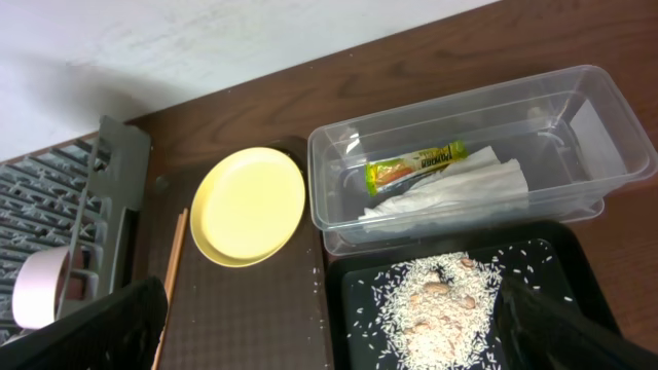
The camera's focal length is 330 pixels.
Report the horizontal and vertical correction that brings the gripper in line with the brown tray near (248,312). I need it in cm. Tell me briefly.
10.5 centimeters left and 26.8 centimeters down, roughly.

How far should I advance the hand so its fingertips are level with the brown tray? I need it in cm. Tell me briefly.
25.7 centimeters from the fingertips.

